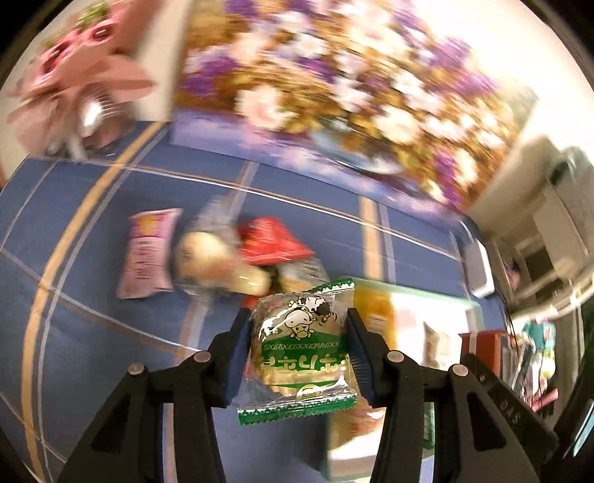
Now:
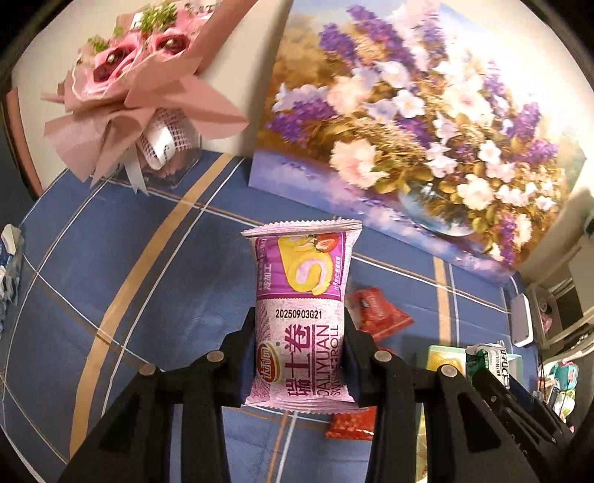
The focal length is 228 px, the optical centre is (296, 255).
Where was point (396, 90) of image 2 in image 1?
[296, 35]
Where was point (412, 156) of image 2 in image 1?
[318, 93]
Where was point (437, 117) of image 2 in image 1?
[341, 53]
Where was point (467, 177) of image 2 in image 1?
[383, 108]
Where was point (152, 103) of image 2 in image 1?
[82, 82]
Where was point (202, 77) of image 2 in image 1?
[132, 57]
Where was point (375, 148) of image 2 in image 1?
[278, 90]
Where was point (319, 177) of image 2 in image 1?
[230, 126]
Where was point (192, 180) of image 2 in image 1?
[125, 147]
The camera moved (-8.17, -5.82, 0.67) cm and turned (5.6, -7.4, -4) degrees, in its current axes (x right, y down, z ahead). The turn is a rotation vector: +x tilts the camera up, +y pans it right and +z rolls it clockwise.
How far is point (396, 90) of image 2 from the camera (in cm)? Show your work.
In image 1: (296, 35)
Lens distortion: too large to triangulate
Estimated depth ≈ 21.2 cm
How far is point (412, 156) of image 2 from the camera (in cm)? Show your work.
In image 1: (318, 93)
Lens distortion: too large to triangulate
Estimated depth ≈ 26.6 cm
